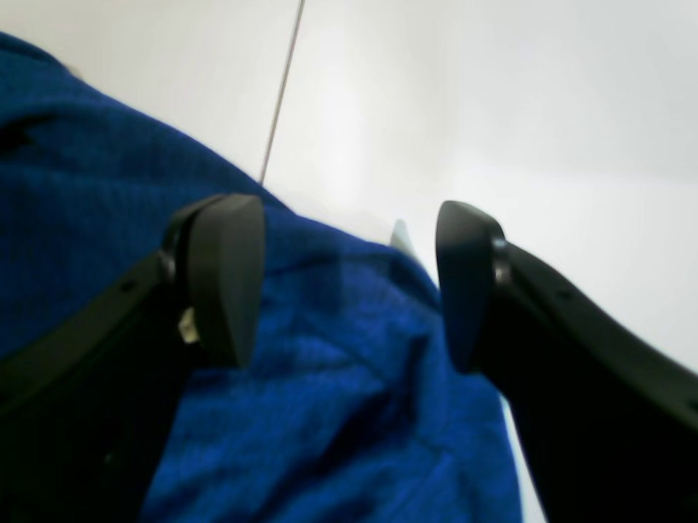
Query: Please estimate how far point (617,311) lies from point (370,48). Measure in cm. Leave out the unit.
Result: 15.0
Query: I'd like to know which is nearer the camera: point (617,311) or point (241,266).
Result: point (241,266)
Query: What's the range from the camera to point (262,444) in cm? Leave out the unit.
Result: 16.0
